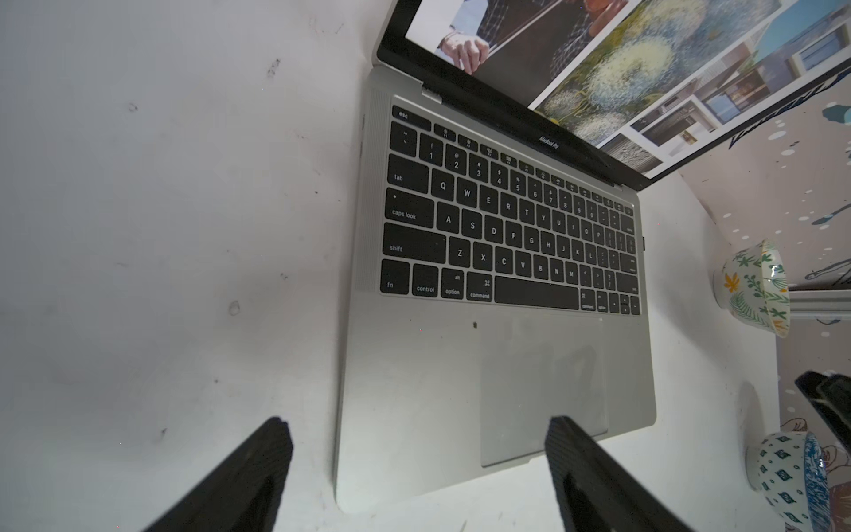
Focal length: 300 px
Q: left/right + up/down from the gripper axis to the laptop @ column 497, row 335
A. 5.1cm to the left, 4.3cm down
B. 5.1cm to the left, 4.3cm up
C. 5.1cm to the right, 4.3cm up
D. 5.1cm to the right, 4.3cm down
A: D. 5.1cm to the right, 4.3cm down
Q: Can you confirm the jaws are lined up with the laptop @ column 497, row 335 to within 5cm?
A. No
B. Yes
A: A. No
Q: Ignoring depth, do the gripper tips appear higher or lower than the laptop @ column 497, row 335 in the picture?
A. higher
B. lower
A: B. lower
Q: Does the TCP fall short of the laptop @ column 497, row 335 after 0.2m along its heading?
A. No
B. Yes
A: A. No
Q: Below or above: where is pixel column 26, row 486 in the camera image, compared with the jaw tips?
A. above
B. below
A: B. below
